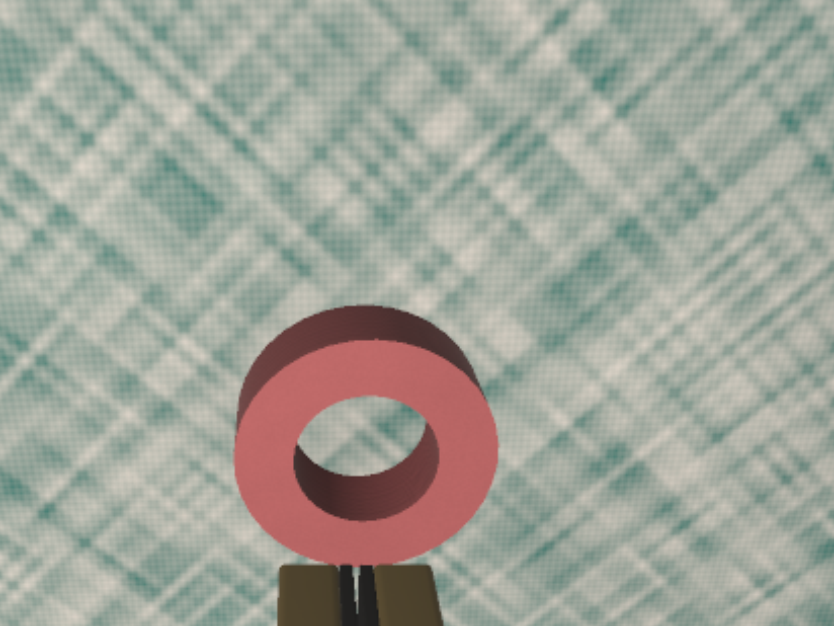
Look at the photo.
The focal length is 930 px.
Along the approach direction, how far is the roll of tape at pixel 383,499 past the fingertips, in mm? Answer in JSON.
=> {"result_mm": 55}
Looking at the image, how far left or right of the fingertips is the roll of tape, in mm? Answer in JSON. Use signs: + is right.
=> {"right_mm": 10}
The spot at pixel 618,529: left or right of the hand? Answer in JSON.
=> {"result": "right"}
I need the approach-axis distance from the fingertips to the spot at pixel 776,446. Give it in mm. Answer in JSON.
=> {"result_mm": 69}
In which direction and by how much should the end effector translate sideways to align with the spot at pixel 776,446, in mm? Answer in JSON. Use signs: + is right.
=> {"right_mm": 107}
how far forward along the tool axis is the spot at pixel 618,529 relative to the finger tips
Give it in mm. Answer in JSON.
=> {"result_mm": 68}
